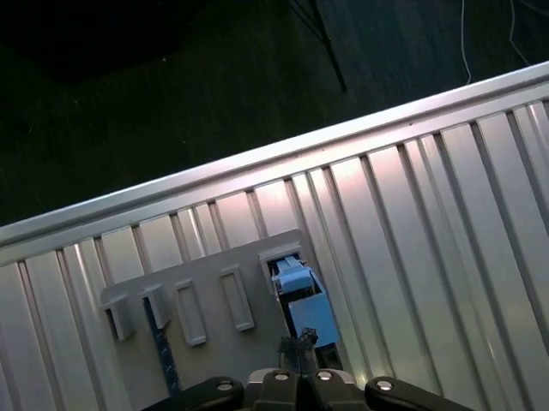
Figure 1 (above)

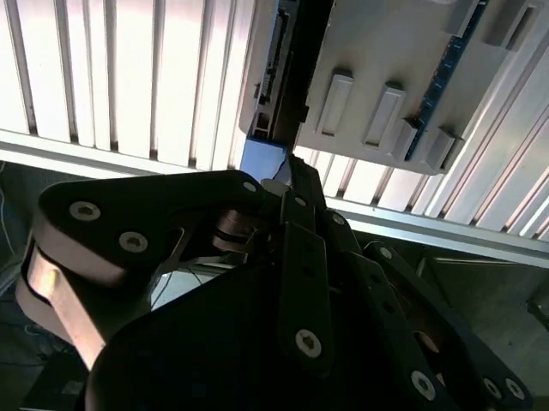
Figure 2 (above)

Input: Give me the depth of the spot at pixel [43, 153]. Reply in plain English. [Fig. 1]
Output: The distance between the lens and the spot at pixel [43, 153] is 45.8 inches.
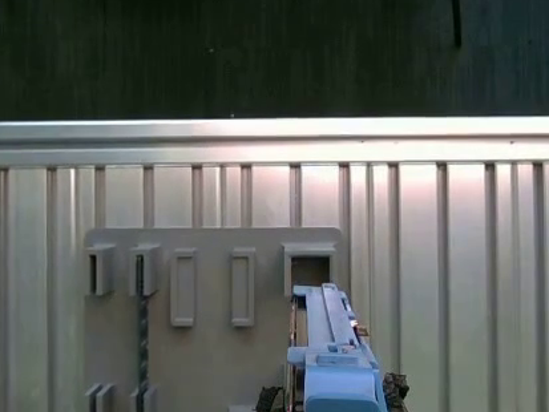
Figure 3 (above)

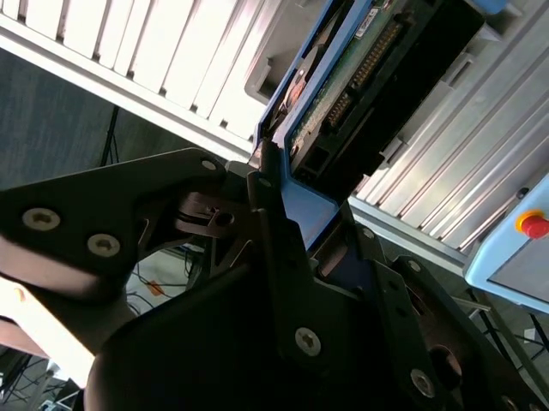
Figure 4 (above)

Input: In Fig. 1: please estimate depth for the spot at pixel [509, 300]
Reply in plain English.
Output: The range from the camera to the spot at pixel [509, 300] is 13.2 inches.
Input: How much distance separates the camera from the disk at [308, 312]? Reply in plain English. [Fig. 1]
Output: The disk at [308, 312] sits 7.0 inches from the camera.
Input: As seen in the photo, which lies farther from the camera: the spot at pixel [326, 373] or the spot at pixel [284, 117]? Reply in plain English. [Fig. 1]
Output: Of the spot at pixel [326, 373] and the spot at pixel [284, 117], the one with the larger depth is the spot at pixel [284, 117].
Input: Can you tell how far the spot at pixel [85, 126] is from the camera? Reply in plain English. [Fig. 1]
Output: Looking through the camera, the spot at pixel [85, 126] is about 45.9 inches away.
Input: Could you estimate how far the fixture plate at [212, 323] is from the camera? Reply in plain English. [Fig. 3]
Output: The depth of the fixture plate at [212, 323] is 16.5 inches.
